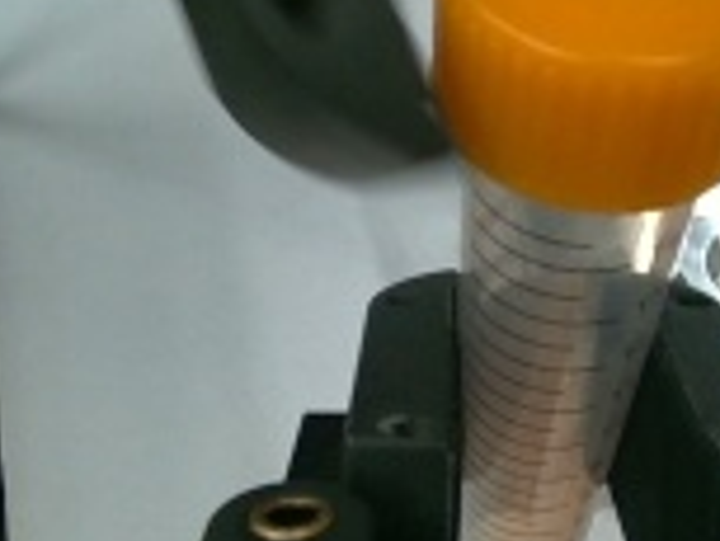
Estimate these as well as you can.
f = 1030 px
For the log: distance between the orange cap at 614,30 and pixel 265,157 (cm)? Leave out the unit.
29.7
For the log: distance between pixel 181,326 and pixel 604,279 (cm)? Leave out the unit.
25.8
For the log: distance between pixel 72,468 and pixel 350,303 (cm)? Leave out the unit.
9.1
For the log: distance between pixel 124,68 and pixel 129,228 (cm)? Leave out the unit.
7.2
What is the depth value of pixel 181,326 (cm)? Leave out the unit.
31.3
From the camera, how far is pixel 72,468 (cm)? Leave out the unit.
29.4
